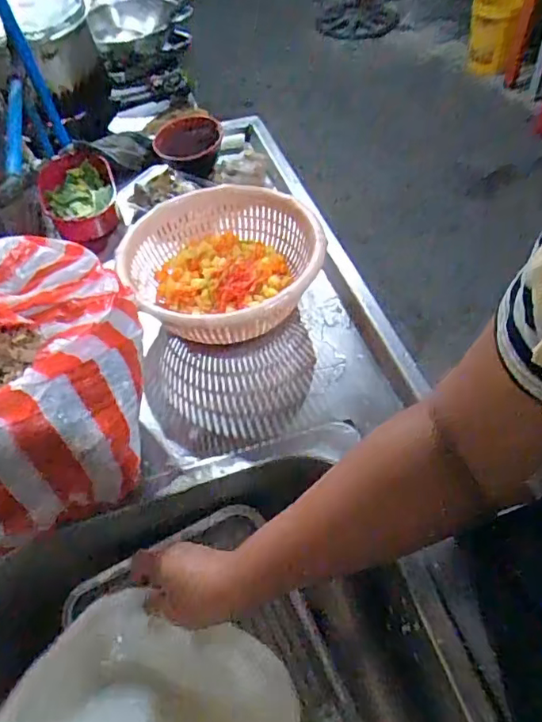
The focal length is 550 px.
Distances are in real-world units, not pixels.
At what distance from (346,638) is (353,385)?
291 millimetres

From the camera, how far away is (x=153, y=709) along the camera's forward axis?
0.587 meters

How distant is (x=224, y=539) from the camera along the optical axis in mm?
644

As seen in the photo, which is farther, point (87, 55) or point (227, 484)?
point (87, 55)

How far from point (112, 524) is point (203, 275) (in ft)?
1.192

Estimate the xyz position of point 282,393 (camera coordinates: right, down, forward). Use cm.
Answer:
(1.4, 4.0, 68.5)

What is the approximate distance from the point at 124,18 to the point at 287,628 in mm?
1536

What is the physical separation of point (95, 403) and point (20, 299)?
0.153 metres

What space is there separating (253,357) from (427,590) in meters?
0.351

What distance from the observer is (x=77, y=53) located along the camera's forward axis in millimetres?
1144

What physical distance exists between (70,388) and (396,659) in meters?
0.453

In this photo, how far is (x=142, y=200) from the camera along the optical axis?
90.5 centimetres

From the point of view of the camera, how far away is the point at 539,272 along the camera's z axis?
0.244 m

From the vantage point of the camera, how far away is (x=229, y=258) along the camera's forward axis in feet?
2.607

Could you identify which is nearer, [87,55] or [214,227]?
[214,227]

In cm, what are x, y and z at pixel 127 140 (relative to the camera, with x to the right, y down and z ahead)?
(-25.9, -39.8, 98.2)

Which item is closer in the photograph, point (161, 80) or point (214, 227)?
point (214, 227)

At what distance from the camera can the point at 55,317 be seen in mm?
545

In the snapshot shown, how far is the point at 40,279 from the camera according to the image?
58.1 centimetres

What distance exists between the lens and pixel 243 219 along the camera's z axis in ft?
2.672

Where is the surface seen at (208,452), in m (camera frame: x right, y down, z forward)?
(-0.074, 0.107, 0.640)

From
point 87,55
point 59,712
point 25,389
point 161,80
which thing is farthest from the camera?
point 161,80

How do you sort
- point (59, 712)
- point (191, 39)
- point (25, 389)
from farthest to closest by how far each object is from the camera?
point (191, 39) → point (59, 712) → point (25, 389)
